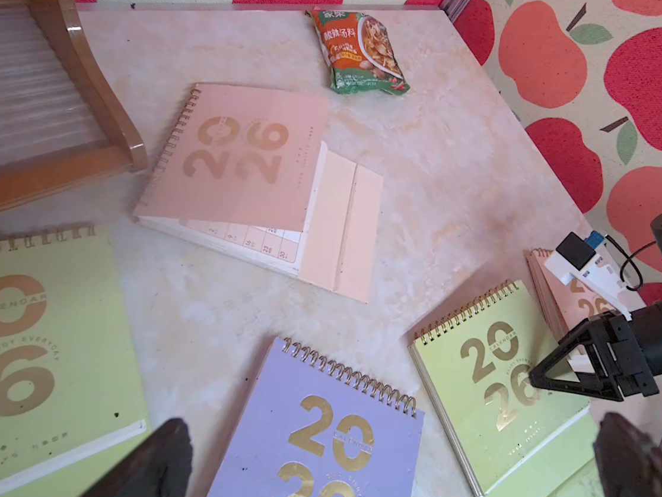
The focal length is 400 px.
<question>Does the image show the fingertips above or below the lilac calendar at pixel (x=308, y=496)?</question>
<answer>above</answer>
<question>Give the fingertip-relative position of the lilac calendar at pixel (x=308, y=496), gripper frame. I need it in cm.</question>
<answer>left by 5.7, then down by 21.9, then forward by 10.8</answer>
